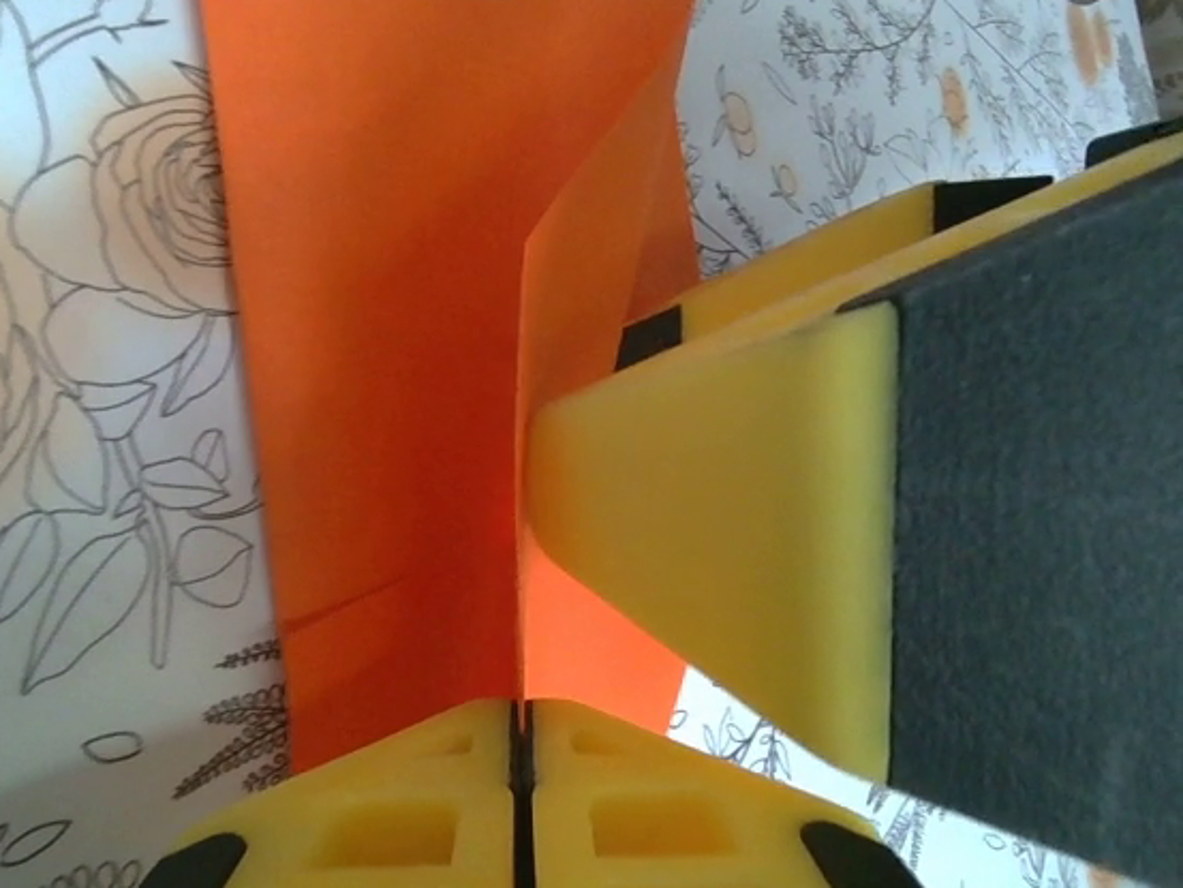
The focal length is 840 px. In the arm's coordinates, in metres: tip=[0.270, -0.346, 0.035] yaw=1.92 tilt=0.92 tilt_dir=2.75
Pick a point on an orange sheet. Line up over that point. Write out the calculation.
Orange sheet: at (452, 167)
Spot straight below the gripper: (521, 736)
Offset right in the image ≈ 0.001 m
Offset up in the image ≈ 0.075 m
Image right, in the arm's axes = (cos(yaw), sin(yaw)) = (cos(1.92), sin(1.92)) = (-0.342, 0.940)
Image up, in the arm's axes = (-sin(yaw), cos(yaw)) = (-0.940, -0.342)
Move = offset right × image right + offset up × image up = 0.001 × (-0.342, 0.940) + 0.075 × (-0.940, -0.342) = (-0.071, -0.025) m
New position = tip + move = (0.270, -0.346) + (-0.071, -0.025) = (0.199, -0.371) m
Length of the move = √((-0.071)² + (-0.025)²) = 0.075 m
Lined up before moving (within 0.02 m)? 0.075 ≥ 0.02, so no
